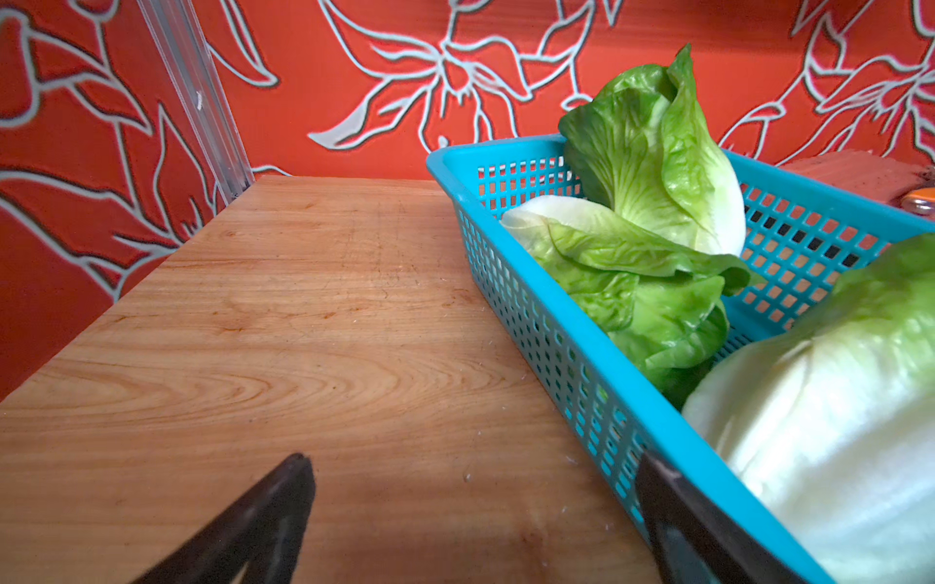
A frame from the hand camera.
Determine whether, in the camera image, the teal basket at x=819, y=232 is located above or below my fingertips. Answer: Above.
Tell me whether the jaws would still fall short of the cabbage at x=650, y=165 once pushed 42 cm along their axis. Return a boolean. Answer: False
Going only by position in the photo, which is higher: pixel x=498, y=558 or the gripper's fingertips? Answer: The gripper's fingertips.
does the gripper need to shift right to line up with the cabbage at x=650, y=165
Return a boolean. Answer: True
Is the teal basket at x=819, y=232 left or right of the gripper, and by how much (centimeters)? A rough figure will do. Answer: 24 cm right.
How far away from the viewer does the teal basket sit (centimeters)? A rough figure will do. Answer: About 23 cm.
